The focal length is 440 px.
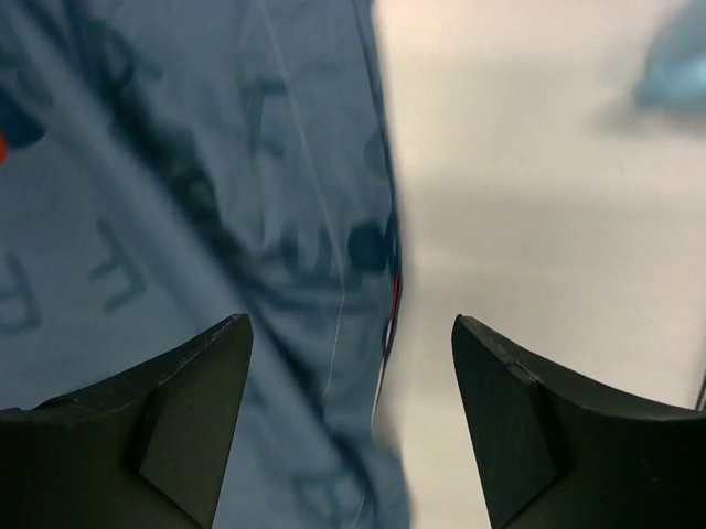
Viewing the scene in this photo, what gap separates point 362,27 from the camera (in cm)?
26.1

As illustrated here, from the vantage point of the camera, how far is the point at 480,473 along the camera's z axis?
11.7cm

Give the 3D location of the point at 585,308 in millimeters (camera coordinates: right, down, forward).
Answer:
(152, 29, 277)

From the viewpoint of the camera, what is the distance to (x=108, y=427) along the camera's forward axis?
6.5 centimetres

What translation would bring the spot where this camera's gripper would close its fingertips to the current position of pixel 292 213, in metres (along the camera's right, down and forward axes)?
(-0.036, -0.053, 0.132)

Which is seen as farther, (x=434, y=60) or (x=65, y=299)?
(x=65, y=299)

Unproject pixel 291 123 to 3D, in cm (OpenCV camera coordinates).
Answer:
(-3.6, -8.7, 27.2)

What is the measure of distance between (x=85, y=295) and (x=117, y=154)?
101 millimetres

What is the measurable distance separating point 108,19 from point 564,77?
284 millimetres

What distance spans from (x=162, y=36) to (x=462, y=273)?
24.2 cm

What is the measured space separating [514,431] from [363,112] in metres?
0.221

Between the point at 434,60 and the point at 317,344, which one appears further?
the point at 317,344

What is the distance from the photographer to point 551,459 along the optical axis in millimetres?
73

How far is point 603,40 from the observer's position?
0.831 feet

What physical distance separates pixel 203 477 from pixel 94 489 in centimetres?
4.6

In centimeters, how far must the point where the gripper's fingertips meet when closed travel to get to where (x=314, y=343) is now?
14.9

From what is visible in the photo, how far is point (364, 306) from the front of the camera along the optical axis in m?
0.286

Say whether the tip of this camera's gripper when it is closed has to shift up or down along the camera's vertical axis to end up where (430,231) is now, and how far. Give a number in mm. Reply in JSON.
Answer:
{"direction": "up", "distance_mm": 40}

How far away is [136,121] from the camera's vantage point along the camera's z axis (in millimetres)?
279

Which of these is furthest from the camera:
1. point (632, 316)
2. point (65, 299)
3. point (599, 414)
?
point (65, 299)

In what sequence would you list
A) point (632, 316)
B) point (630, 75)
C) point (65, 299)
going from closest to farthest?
1. point (630, 75)
2. point (632, 316)
3. point (65, 299)

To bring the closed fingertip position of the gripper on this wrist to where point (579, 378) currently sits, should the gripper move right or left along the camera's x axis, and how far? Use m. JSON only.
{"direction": "right", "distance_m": 0.047}

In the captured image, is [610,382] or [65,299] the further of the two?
[65,299]

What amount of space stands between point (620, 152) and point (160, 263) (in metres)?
0.301

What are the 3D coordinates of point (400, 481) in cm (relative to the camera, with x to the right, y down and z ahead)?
(3.7, 15.4, 30.4)

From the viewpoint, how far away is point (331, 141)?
10.71 inches

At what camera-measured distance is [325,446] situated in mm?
302
